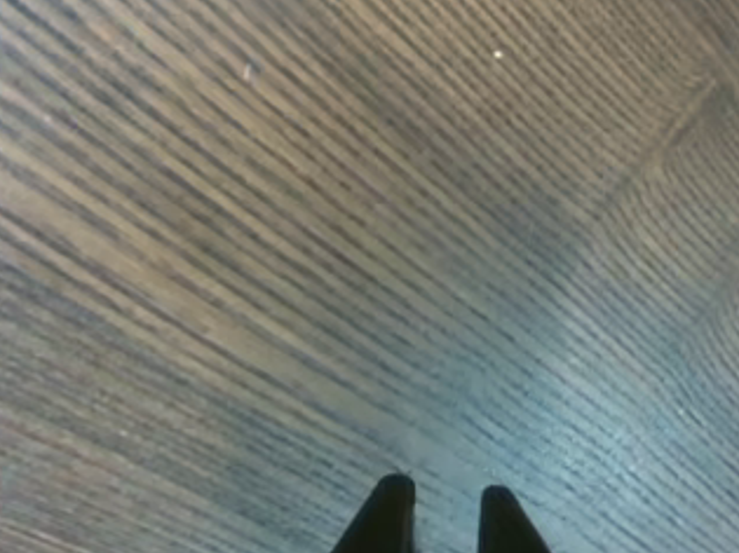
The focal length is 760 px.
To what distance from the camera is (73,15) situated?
106mm

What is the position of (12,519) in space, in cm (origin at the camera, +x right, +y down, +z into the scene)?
(-5.5, 3.8, 12.5)

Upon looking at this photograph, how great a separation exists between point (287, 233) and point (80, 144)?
32mm

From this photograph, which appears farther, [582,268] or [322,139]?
[582,268]

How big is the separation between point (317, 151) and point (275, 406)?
4.4cm

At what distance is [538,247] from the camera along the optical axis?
0.452 ft

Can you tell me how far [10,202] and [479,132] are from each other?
0.072m

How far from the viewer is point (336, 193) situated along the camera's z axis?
0.124 meters

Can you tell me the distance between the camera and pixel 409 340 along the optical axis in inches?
5.35

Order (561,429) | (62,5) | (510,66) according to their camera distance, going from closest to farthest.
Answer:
1. (62,5)
2. (510,66)
3. (561,429)

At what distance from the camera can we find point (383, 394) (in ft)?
0.452

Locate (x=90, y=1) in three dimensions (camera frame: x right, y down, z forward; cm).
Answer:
(-3.7, -3.7, 10.6)

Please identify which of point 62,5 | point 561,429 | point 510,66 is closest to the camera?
point 62,5

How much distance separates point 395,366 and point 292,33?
5.9 cm

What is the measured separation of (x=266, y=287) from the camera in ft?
0.412

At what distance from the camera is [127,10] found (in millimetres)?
108

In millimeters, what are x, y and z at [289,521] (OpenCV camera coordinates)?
(-14, 44, 140)

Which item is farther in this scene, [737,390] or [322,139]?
[737,390]

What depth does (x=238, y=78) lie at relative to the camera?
0.115 metres

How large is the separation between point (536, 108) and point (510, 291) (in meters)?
0.033

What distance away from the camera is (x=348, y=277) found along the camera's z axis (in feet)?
0.424
